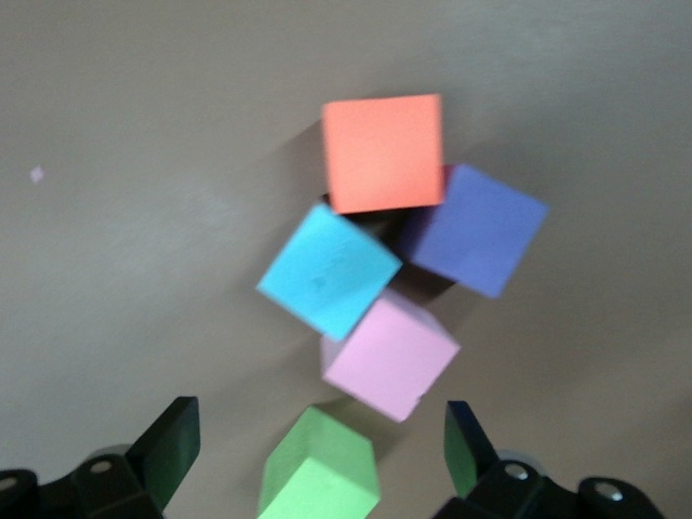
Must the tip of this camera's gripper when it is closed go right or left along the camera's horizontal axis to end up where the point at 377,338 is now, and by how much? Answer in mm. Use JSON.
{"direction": "right", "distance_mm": 27}

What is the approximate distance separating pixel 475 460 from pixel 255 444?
0.26 m

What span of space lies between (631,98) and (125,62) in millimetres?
341

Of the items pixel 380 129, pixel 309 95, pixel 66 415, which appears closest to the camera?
pixel 380 129

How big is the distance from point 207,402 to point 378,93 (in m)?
0.26

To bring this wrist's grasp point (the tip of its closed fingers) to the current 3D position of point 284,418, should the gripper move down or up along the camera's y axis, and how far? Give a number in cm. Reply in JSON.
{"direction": "down", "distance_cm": 5.9}

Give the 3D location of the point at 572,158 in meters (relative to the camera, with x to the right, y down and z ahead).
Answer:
(0.158, -0.075, 0.296)

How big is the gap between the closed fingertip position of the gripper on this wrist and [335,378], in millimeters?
89

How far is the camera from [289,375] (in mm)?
319

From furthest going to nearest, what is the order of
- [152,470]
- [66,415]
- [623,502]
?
[66,415] > [152,470] > [623,502]

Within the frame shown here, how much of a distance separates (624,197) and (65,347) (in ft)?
1.39

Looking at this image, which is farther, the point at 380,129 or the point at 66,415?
the point at 66,415

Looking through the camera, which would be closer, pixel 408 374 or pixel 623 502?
pixel 623 502

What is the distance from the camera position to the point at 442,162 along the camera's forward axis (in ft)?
0.96

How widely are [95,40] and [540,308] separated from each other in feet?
1.17

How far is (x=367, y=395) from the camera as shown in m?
0.26

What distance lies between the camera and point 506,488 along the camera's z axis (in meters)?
0.10

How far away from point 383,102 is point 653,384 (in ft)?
1.04

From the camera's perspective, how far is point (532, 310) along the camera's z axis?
1.048 ft

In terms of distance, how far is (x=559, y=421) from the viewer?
1.121 ft

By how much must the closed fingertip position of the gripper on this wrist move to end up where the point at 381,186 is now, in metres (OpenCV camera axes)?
(0.028, -0.105, 0.068)

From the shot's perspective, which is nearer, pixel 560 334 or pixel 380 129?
pixel 380 129

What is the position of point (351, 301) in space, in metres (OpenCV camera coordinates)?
(0.001, 0.022, 0.246)

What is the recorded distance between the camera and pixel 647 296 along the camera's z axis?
322 millimetres

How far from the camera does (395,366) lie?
253mm

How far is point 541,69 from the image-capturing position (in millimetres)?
281

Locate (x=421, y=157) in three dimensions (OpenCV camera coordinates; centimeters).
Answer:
(3.9, -5.9, 23.0)
